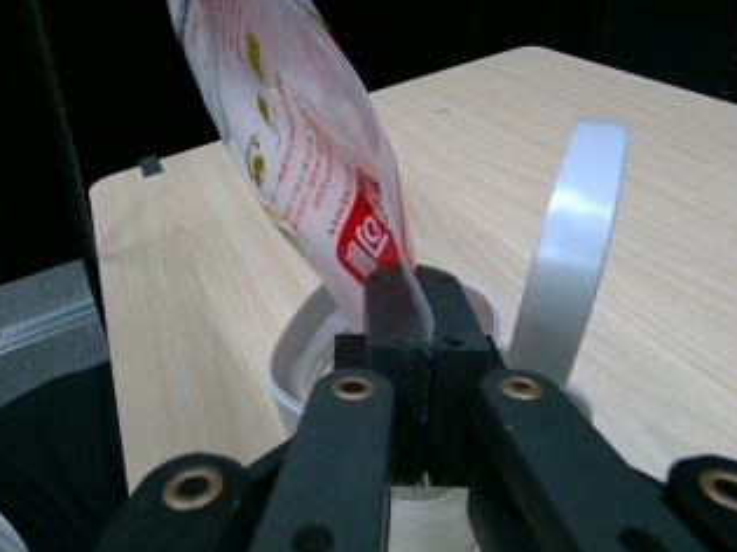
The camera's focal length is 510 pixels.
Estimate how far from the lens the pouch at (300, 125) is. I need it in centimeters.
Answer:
12.2 cm
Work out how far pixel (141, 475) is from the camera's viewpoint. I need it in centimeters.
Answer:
26.4 cm
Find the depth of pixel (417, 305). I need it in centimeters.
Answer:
9.3 cm
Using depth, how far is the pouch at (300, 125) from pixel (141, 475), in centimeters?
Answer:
22.5 cm
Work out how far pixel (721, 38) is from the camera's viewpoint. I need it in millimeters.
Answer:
1301 mm
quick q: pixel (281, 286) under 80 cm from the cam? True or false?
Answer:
true
